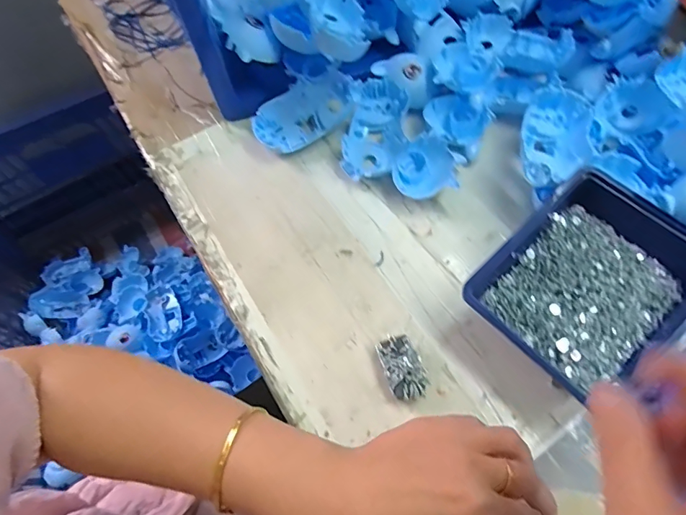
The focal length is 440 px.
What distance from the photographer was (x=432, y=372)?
0.378 meters

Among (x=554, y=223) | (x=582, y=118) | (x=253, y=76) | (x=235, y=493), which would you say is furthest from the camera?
(x=253, y=76)

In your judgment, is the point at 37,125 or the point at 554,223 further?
the point at 37,125

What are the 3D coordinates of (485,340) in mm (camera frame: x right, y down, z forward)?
(129, 74, 391)

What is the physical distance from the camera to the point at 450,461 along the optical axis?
0.786ft

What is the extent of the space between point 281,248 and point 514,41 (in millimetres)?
374

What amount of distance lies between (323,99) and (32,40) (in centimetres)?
58.6

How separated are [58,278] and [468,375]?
3.824 ft

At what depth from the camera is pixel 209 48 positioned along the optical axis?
1.479 ft

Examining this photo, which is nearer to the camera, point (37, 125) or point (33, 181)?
point (37, 125)

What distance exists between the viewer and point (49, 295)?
1.116 meters

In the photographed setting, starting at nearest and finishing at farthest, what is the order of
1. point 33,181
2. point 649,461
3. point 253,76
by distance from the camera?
point 649,461 < point 253,76 < point 33,181

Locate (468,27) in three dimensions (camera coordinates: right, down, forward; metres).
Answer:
(0.149, -0.272, 0.514)

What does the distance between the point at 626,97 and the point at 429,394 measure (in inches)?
14.69

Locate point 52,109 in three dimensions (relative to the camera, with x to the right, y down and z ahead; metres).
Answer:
(-0.620, -0.317, 0.960)

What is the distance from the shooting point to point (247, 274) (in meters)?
0.433

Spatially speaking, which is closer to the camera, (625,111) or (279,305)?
(279,305)

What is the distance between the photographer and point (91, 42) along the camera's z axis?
1.976 feet

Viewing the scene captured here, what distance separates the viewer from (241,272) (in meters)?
0.435

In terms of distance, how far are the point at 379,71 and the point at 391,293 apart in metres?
0.260

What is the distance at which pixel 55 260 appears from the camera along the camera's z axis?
1.201 metres

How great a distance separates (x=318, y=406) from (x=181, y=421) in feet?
0.440

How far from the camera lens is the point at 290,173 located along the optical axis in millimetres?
487
